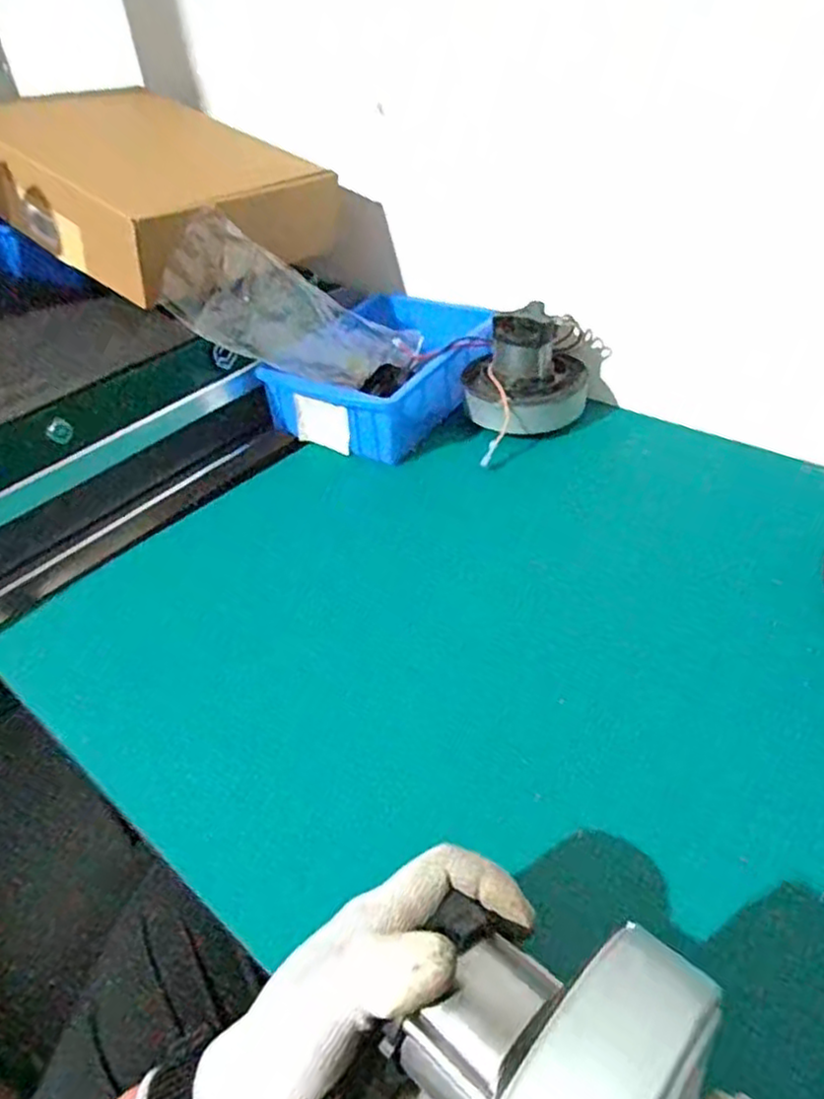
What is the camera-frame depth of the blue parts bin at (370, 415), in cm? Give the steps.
Edge pixels: (257, 368), (467, 367)
Real span across the view ≈ 23.2 cm
Span in the image = √((467 − 257)² + (368 − 367)²) = 210 px
Focal length ≈ 690 px
Distance = focal length × real span / span in the image = 690 × 23.2 / 210 = 76.2 cm
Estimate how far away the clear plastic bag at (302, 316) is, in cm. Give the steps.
Edge pixels: (182, 228), (411, 368)
Real span across the view ≈ 28.1 cm
Span in the image = √((411 − 182)² + (368 − 228)²) = 268 px
Distance = focal length × real span / span in the image = 690 × 28.1 / 268 = 72.3 cm
